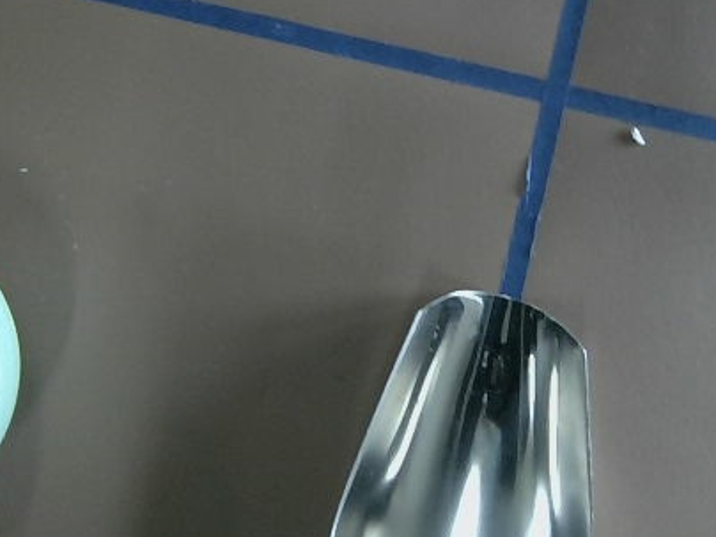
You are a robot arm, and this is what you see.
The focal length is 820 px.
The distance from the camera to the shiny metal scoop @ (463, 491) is 31.7 cm.
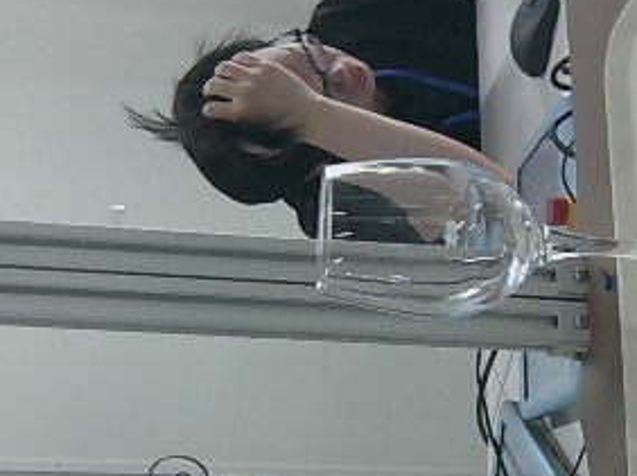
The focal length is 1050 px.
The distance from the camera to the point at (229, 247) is 67.9 cm.
